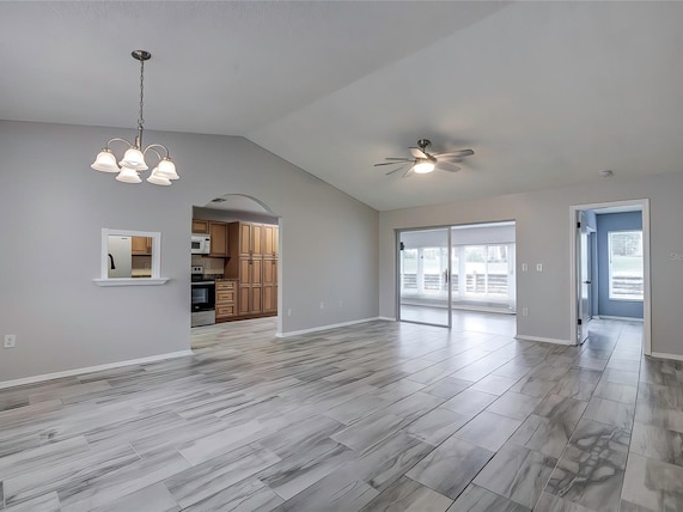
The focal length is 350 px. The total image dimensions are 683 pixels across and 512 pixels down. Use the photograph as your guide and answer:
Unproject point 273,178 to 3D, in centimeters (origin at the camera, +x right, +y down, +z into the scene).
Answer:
(-118, -132, 590)

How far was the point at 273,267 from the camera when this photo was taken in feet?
28.3

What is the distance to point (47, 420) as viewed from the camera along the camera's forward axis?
279 cm

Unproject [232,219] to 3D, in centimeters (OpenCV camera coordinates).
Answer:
(-270, -90, 844)

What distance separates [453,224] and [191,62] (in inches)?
208

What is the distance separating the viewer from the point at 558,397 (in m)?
3.35

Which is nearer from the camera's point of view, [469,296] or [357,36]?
[357,36]

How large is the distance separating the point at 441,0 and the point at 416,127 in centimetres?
190

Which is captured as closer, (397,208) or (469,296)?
(397,208)

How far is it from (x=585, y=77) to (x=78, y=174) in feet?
17.8

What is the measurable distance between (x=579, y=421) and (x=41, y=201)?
568cm

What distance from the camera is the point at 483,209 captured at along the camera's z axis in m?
6.40

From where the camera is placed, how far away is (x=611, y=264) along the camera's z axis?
8063 millimetres

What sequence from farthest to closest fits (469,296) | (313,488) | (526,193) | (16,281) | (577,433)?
(469,296) → (526,193) → (16,281) → (577,433) → (313,488)

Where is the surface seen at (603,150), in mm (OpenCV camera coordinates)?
(3268, -1324, 4439)

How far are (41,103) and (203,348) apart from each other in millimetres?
3565

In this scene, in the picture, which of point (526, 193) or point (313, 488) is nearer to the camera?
point (313, 488)

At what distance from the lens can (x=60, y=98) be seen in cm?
323

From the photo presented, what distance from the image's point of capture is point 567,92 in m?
3.52

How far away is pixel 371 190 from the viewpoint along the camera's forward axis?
22.5 feet

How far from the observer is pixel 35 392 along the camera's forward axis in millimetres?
3365

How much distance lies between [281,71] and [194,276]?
556cm

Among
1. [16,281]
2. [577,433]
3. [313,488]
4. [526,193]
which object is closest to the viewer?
[313,488]
